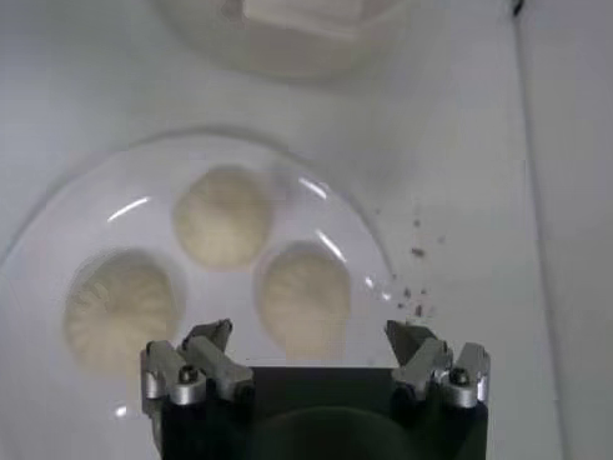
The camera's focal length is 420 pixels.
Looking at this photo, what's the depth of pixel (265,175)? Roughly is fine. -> 37 cm from the camera.
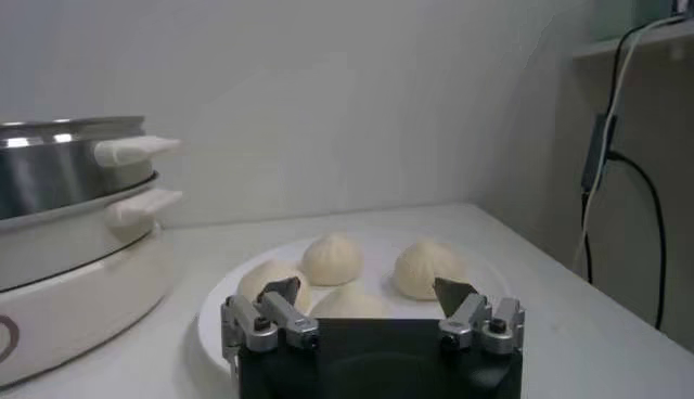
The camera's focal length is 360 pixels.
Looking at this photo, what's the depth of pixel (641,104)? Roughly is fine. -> 65 cm from the camera.
